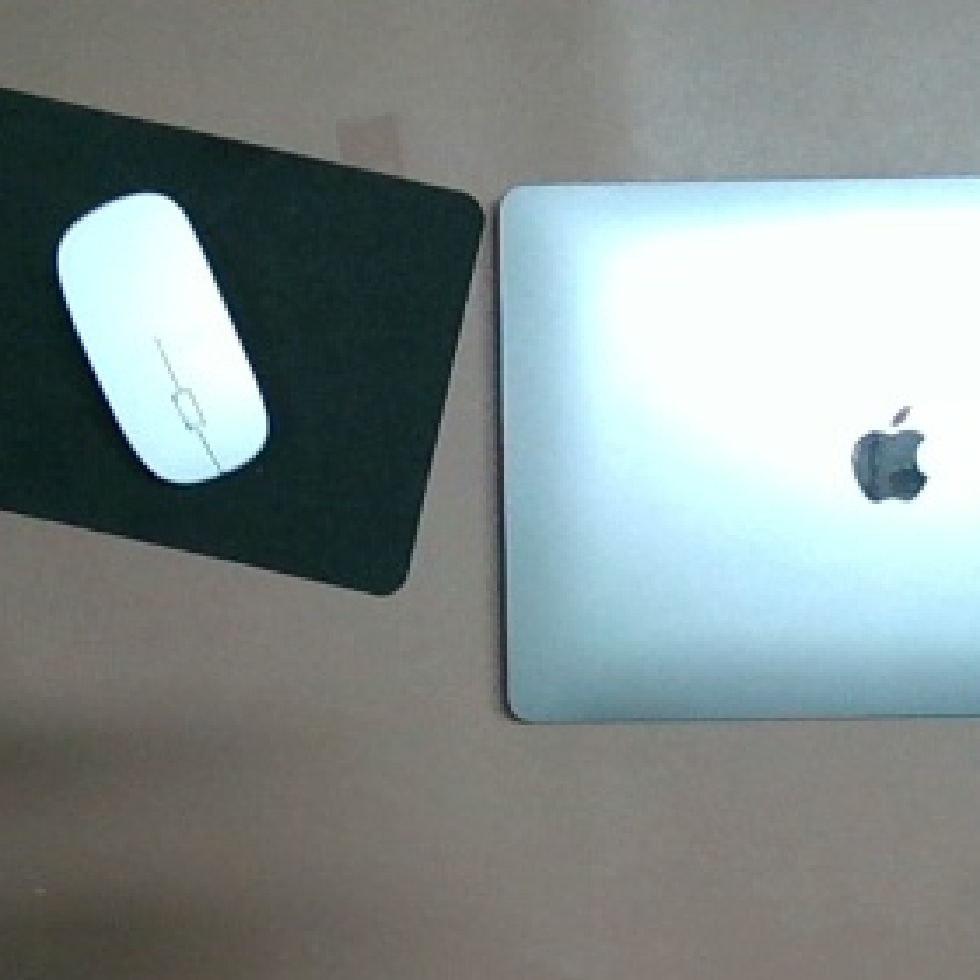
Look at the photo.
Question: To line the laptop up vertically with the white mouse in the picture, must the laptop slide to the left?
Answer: yes

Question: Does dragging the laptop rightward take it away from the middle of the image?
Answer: yes

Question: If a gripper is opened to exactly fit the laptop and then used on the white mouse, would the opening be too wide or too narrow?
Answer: too wide

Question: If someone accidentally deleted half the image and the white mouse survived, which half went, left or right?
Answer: right

